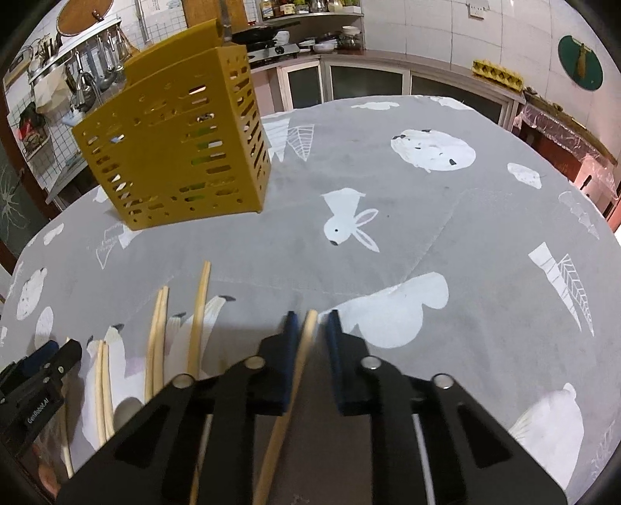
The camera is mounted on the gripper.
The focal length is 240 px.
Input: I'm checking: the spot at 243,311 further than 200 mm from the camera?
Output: No
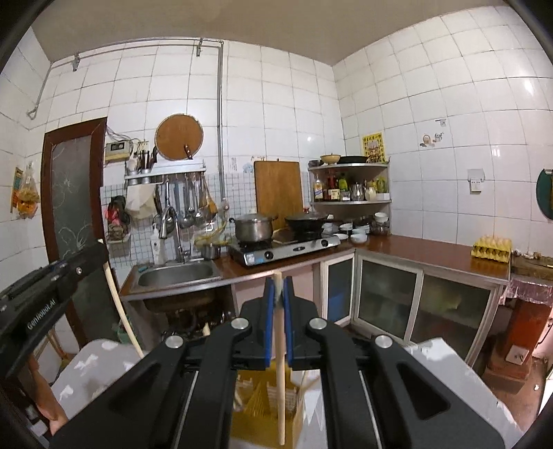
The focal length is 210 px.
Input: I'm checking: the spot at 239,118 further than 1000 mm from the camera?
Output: Yes
